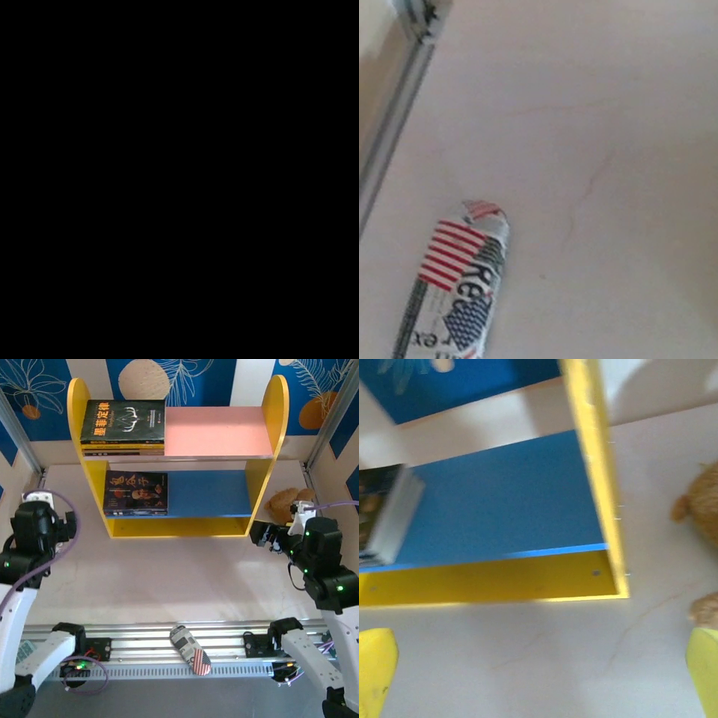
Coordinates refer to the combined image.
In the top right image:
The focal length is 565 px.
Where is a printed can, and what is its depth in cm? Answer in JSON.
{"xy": [454, 304], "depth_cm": 40.3}
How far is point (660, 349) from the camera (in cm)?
39.2
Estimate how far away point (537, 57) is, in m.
0.575
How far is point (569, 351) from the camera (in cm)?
40.3
